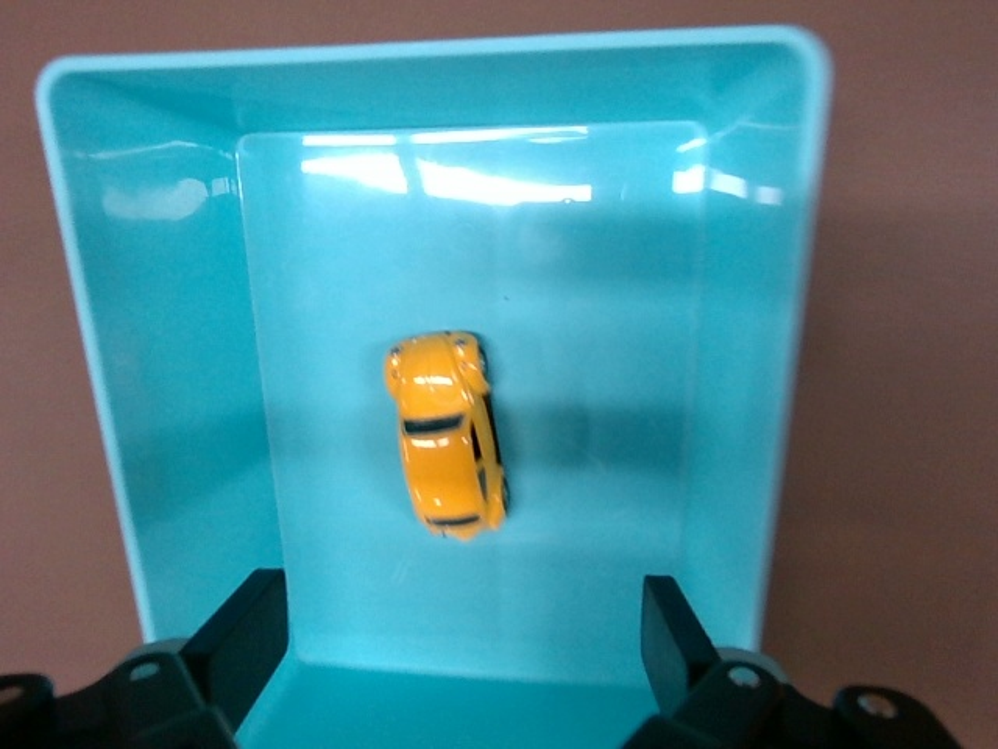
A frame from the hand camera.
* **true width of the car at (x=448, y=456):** 0.04m
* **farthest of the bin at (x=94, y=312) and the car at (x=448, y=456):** the car
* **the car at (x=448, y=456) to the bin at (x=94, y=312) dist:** 0.15m
